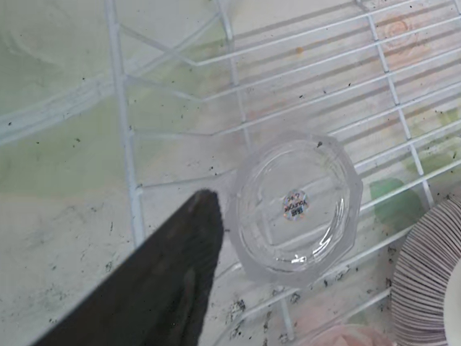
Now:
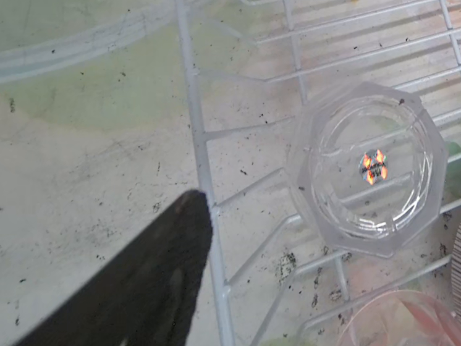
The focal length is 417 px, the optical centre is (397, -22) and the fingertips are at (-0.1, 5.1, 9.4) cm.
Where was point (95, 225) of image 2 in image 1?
[48, 289]
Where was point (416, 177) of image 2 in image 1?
[332, 212]
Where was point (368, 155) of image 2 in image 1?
[291, 195]
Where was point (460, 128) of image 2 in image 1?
[401, 164]
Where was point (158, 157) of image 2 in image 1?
[111, 217]
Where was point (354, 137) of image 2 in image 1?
[281, 180]
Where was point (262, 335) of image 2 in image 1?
out of view
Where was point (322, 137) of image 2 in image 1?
[247, 183]
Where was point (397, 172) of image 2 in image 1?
[317, 210]
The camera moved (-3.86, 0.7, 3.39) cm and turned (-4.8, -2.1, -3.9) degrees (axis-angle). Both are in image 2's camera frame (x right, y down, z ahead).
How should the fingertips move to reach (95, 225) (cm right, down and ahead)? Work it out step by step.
Same point in image 1: (48, 289)
Lens distortion: small
Corrected for the turn = (48, 289) rotated by (4.8, 2.1, 3.9) degrees = (73, 208)
Shift in x = 73 - 95 = -22 px
Pixels from centre = 73 - 397 = -324 px
Depth = (focal length * move right - pixels from centre * move ahead) / shift = (417 * (-3.86) - (-324) * 3.39) / (-22) = (-1609.62 - (-1098.36)) / (-22) = -511.26 / (-22) = 23.2 cm
Right of the camera: about -16.8 cm
Down from the camera: about 12.9 cm
From the fingertips = (right, down, depth) - fingertips = (-16.8, 12.9, 23.2) - (-0.1, 5.1, 9.4) = (-16.7, 7.8, 13.8) cm
Would the fingertips close on that exact spot? no
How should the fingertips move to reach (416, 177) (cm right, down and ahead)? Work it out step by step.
Same point in image 1: (332, 212)
Lens distortion: small
Corrected for the turn = (332, 212) rotated by (4.8, 2.1, 3.9) degrees = (336, 163)
Shift in x = 336 - 416 = -80 px
Pixels from centre = 336 - 397 = -61 px
Depth = (focal length * move right - pixels from centre * move ahead) / shift = (417 * (-3.86) - (-61) * 3.39) / (-80) = (-1609.62 - (-206.79)) / (-80) = -1402.83 / (-80) = 17.5 cm
Right of the camera: about 0.8 cm
Down from the camera: about 7.8 cm
From the fingertips = (right, down, depth) - fingertips = (0.8, 7.8, 17.5) - (-0.1, 5.1, 9.4) = (0.9, 2.7, 8.1) cm
Would the fingertips close on that exact spot? no
